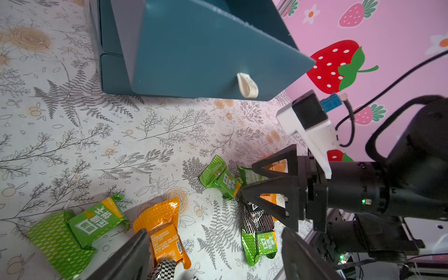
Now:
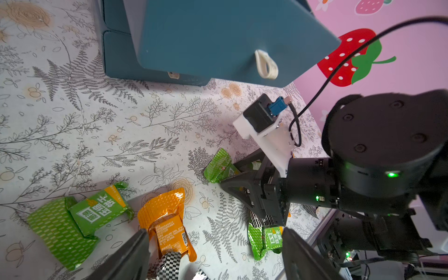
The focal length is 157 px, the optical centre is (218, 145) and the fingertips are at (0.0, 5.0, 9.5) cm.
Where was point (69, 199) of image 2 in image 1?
[67, 212]
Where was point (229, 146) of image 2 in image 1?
[222, 155]
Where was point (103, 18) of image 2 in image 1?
[101, 42]
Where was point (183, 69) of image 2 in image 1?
[172, 92]
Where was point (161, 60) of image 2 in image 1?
[151, 87]
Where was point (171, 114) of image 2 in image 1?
[165, 126]
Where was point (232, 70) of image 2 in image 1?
[217, 90]
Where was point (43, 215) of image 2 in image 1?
[43, 229]
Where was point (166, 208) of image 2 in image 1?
[161, 217]
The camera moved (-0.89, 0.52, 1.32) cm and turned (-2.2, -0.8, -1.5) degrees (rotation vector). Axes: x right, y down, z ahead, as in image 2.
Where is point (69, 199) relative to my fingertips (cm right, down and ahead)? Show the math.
In image 1: (67, 212)
Lens distortion: small
Corrected for the turn = (67, 212) rotated by (2.2, 0.8, 1.5) degrees = (72, 200)
Parallax in x = 72 - 69 = 3 px, too small to triangulate
Depth by eye ≈ 16.0 cm
Right of the camera ≈ -15.2 cm
Down from the camera ≈ 5.1 cm
From the fingertips = (right, down, depth) - fingertips = (-15.2, 5.1, 16.0) - (0.0, 5.0, 9.5) = (-15.2, 0.1, 6.5) cm
Between the fingers? no
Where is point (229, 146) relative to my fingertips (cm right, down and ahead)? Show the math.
In image 1: (222, 155)
Lens distortion: small
Corrected for the turn = (222, 155) rotated by (2.2, 0.8, 1.5) degrees = (224, 149)
Parallax in x = 224 - 229 = -5 px, too small to triangulate
Depth by eye ≈ 30.7 cm
Right of the camera = (x - centre x) × depth / focal length = (229 - 218) × 30.7 / 157 = 2.2 cm
Down from the camera = (y - centre y) × depth / focal length = (146 - 145) × 30.7 / 157 = 0.2 cm
From the fingertips = (right, down, depth) - fingertips = (2.2, 0.2, 30.7) - (0.0, 5.0, 9.5) = (2.2, -4.8, 21.2) cm
Between the fingers? no
